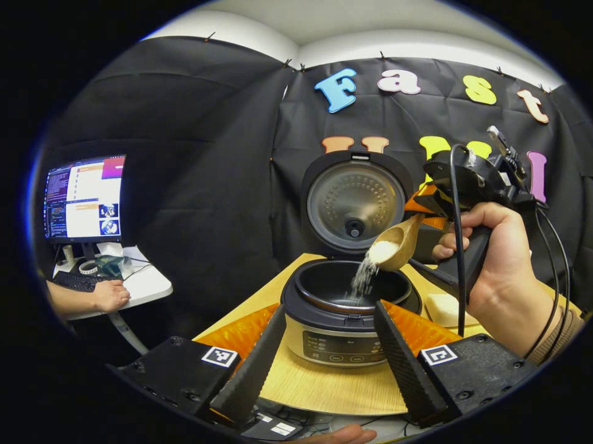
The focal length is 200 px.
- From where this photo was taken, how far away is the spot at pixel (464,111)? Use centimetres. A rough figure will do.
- 48 cm
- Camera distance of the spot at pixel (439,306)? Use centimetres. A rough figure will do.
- 31 cm
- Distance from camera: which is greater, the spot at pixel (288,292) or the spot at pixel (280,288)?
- the spot at pixel (280,288)
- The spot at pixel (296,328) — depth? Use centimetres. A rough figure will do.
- 21 cm
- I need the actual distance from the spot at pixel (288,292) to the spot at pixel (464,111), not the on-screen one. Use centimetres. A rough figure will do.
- 101 cm
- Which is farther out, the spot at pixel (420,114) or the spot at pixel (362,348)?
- the spot at pixel (420,114)
